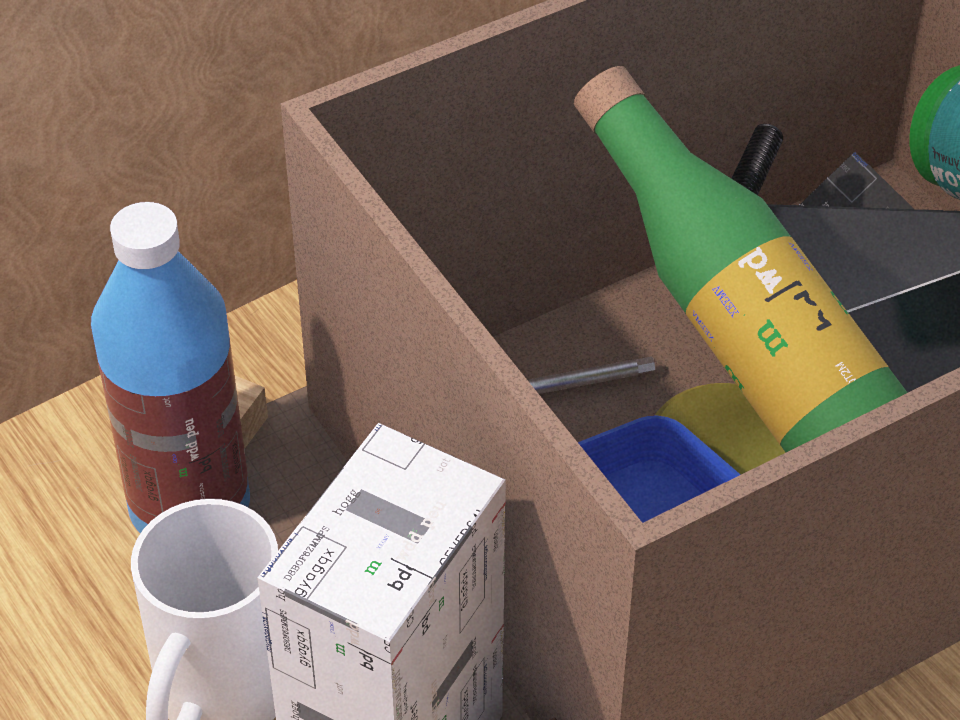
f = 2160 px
For this image, determine the depth of the bottle @ column 739, row 276. -> Roughly 969 mm.
please estimate depth for the box @ column 391, row 592 -> Around 868 mm.
Report the depth value at pixel column 361, row 323. -> The camera is 1034 mm from pixel column 361, row 323.
Range to pixel column 27, row 274? -> I'd estimate 1606 mm.
